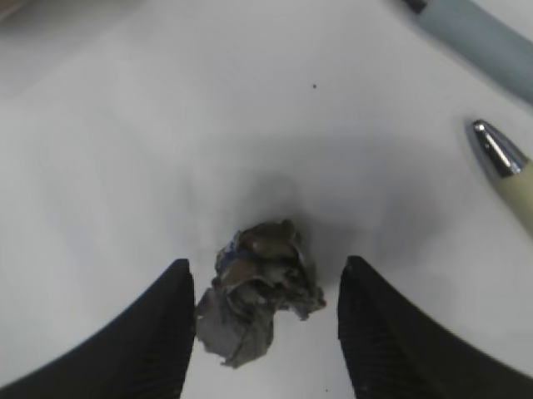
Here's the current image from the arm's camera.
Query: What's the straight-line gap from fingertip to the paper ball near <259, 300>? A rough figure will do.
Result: approximately 0.01 m
